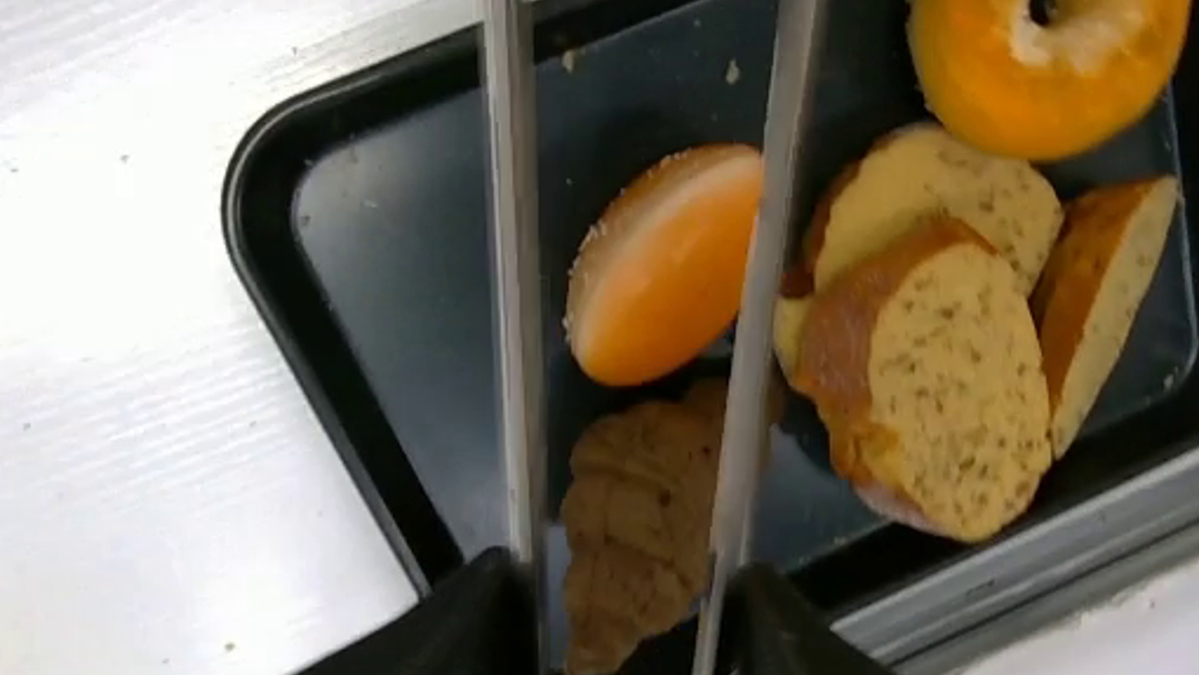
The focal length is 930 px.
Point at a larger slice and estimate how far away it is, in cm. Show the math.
Pixel: (920, 361)
Opposite edges: (830, 443), (1034, 341)
Span in pixels = √((1034 − 830)² + (443 − 341)²) = 228 px
Physical span ≈ 7.6 cm
Depth = focal length × physical span ÷ span in pixels = 930 × 7.6 ÷ 228 = 31.0 cm
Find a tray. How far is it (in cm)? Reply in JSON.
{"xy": [356, 212], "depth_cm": 28.8}
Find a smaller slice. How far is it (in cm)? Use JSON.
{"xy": [1101, 266], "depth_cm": 31.1}
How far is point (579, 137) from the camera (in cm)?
29.6
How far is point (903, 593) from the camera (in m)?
0.390
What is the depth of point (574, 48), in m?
0.286
